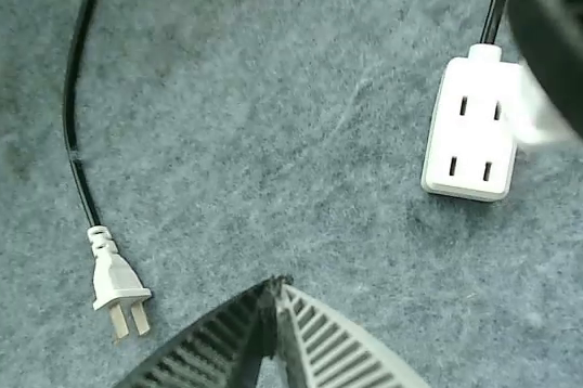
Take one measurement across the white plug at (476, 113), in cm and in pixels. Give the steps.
Real span ≈ 5.7 cm
Opposite edges: (462, 198), (489, 45)
Apparent span = sqrt((489 - 462)^2 + (198 - 45)^2) = 155 px
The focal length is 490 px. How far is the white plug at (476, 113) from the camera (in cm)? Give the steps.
Depth = focal length * real span / apparent span = 490 * 5.7 / 155 = 18.0 cm
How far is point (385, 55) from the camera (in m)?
0.203
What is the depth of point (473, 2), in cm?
19.5
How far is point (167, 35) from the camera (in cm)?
22.6
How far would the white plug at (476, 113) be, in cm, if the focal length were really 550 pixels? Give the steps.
Depth = focal length * real span / apparent span = 550 * 5.7 / 155 = 20.2 cm
